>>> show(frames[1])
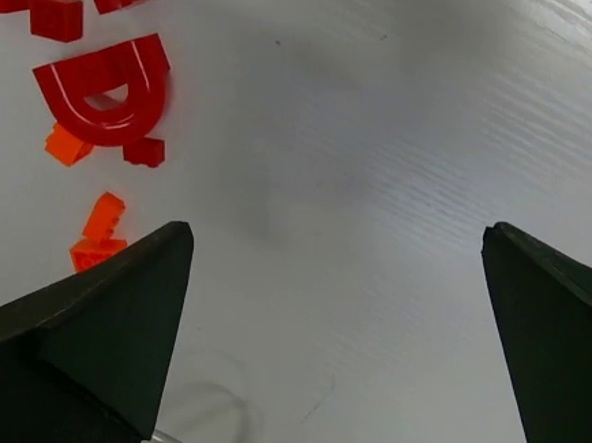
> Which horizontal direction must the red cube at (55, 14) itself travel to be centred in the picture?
right
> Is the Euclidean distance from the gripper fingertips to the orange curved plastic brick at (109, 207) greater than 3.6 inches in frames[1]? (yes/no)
Yes.
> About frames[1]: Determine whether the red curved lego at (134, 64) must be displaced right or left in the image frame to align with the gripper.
right
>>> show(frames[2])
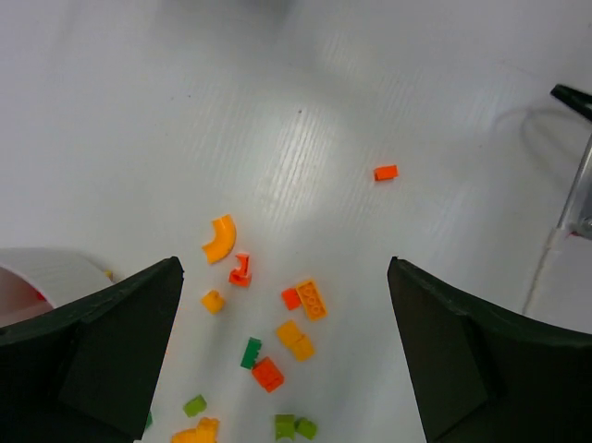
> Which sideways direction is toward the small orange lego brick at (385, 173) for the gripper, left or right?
right
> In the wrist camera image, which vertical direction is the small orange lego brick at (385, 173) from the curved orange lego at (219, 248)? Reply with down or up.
up
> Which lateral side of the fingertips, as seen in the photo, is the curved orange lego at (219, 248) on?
left
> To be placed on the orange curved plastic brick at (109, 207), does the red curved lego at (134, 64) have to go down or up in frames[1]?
down
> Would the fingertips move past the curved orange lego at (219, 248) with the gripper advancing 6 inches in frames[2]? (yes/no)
Yes.
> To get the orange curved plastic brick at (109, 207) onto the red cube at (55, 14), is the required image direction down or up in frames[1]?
up
